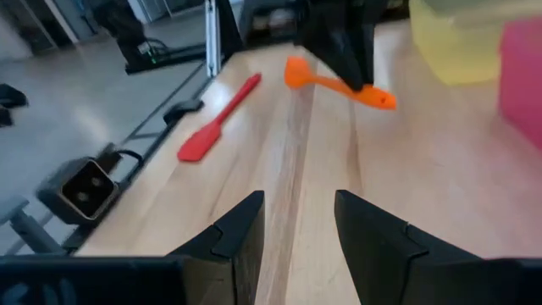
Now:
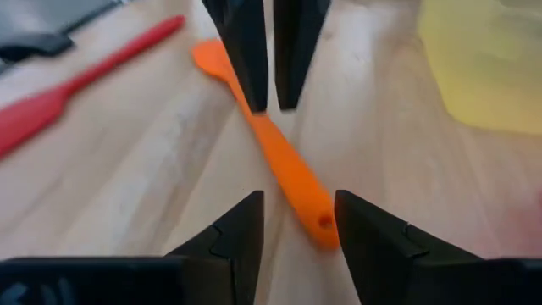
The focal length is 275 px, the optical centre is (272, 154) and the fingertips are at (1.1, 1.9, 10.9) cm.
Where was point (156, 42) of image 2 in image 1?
[249, 90]
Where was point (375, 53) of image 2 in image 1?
[389, 64]
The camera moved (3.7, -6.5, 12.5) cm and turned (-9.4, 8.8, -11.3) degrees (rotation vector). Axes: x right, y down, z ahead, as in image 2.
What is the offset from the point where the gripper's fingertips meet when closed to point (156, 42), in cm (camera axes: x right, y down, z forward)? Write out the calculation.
Same point in image 1: (249, 90)
Lens distortion: small
Corrected for the turn = (249, 90) rotated by (9.4, -8.8, 11.3) degrees = (222, 30)
Parallax in x = 222 - 156 = 66 px
Pixels from centre = 222 - 272 = -50 px
Depth = (focal length * move right - pixels from centre * move ahead) / parallax = (275 * 3.7 - (-50) * 12.5) / 66 = (1017.5 - (-625)) / 66 = 1642.5 / 66 = 24.9 cm
Right of the camera = (x - centre x) * depth / focal length = (156 - 272) * 24.9 / 275 = -10.5 cm
Down from the camera = (y - centre y) * depth / focal length = (42 - 154) * 24.9 / 275 = -10.1 cm
From the fingertips = (right, down, depth) - fingertips = (-10.5, -10.1, 24.9) - (1.1, 1.9, 10.9) = (-11.6, -12.0, 14.0) cm
Between the fingers? no
